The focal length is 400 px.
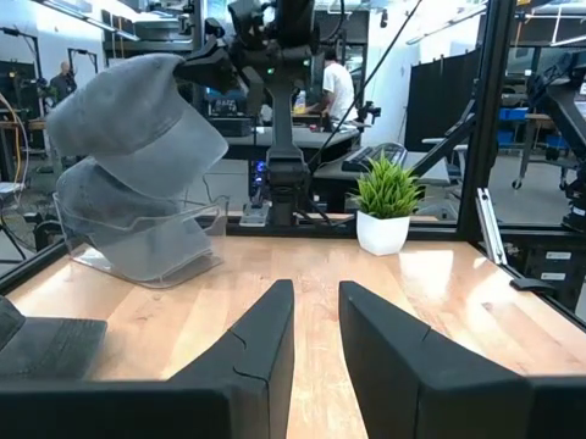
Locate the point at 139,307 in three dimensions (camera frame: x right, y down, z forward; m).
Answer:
(-0.195, 0.113, 0.492)

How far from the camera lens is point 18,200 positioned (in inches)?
125.57

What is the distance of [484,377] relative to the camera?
0.188 feet

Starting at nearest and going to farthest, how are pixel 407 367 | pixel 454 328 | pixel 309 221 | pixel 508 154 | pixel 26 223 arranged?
pixel 407 367 < pixel 454 328 < pixel 309 221 < pixel 26 223 < pixel 508 154

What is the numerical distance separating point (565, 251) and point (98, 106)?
33.58 inches

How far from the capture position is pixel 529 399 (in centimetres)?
3.7

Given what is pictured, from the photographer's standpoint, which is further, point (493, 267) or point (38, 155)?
point (38, 155)

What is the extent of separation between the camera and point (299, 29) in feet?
1.857

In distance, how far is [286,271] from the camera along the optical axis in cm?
62.2

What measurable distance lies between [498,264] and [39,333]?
2.200 feet

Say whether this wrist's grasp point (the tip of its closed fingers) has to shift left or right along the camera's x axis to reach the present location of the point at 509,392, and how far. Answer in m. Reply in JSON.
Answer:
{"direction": "right", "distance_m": 0.017}

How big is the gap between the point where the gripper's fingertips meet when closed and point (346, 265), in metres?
0.553

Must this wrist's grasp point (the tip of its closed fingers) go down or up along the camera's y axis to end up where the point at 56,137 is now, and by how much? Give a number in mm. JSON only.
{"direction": "up", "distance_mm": 125}

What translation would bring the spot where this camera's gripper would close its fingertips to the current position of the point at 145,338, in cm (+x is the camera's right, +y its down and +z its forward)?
(-16.8, 11.2, 31.9)

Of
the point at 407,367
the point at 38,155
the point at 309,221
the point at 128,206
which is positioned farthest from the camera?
the point at 38,155

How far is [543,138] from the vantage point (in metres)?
4.589

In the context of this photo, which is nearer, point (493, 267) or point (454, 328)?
point (454, 328)

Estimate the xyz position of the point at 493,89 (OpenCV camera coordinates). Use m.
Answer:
(0.349, -0.226, 0.703)

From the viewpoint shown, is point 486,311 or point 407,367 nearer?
point 407,367

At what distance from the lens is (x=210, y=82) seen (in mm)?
544

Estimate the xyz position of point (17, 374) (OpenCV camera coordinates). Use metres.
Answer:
(-0.231, 0.131, 0.316)

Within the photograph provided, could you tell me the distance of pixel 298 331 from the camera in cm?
45.9

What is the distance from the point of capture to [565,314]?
52.7 cm

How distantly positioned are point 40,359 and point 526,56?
5.628 m

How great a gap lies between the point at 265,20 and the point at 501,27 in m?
0.406

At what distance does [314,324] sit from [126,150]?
0.325 m

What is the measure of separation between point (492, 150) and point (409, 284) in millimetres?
331
